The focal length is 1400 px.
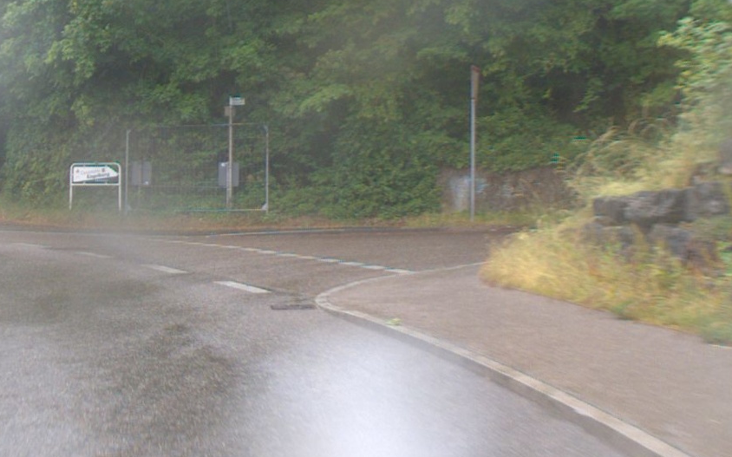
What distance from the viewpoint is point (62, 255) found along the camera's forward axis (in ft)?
70.9

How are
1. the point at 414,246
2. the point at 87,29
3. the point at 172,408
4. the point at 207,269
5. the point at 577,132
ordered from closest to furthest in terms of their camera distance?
the point at 172,408
the point at 207,269
the point at 414,246
the point at 87,29
the point at 577,132

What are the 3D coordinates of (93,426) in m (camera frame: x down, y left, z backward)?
(1.13, 1.63, -8.30)

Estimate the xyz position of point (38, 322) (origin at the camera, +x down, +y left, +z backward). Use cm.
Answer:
(87, 317, -1339)

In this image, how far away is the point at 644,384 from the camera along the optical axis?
10.2m

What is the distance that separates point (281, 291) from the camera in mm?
16424

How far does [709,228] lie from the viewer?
513 inches

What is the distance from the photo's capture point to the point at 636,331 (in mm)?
12475

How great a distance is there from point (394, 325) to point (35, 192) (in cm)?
2233

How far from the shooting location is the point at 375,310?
14.0 m

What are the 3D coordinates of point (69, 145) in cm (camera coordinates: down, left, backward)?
(-185, 694, -3232)

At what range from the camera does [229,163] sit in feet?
99.8

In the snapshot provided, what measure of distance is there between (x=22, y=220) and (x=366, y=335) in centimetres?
2134

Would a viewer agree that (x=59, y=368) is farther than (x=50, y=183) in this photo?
No

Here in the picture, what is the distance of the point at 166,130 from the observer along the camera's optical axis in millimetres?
31171

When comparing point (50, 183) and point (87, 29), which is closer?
point (87, 29)

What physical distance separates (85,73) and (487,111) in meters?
8.80

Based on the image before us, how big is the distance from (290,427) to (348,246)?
50.2 ft

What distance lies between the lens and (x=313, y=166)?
3144 centimetres

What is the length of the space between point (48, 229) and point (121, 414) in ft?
68.8

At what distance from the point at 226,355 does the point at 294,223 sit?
18.6m

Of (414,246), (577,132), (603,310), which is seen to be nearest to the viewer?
(603,310)

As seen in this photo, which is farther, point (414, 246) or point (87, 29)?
point (87, 29)
